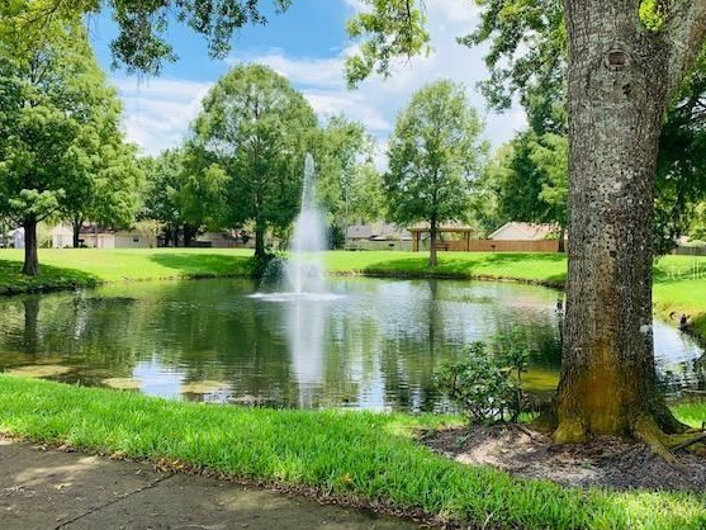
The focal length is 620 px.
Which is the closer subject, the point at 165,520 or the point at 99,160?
the point at 165,520

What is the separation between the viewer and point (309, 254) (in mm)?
43577

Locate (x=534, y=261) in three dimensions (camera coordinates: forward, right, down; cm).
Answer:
(4022, 1186, -20)

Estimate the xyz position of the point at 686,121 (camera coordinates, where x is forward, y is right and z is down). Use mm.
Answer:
(12349, 6726, -2901)

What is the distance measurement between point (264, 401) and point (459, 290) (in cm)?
2095

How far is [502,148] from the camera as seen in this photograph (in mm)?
72403

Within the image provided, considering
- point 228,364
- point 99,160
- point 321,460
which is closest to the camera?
point 321,460

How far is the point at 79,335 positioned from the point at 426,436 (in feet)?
41.0

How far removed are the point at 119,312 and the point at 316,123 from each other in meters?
25.5

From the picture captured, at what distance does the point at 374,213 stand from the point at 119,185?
4954 centimetres

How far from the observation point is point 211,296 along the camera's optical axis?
83.7 feet

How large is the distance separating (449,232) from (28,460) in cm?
6335

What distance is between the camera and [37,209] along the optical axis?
25.4 metres

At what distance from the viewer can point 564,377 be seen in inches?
183

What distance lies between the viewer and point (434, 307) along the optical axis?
21901 millimetres

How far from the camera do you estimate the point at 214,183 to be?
38.3 metres

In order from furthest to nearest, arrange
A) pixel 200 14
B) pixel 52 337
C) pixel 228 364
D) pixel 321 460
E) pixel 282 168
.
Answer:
pixel 282 168 → pixel 52 337 → pixel 228 364 → pixel 200 14 → pixel 321 460

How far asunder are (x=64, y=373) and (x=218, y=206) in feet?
94.1

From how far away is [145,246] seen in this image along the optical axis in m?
73.0

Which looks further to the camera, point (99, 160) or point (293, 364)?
point (99, 160)

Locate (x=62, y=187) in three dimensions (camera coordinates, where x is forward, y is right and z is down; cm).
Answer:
(2692, -1241, -333)

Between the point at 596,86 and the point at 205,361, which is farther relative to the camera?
the point at 205,361

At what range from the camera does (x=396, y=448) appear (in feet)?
14.3
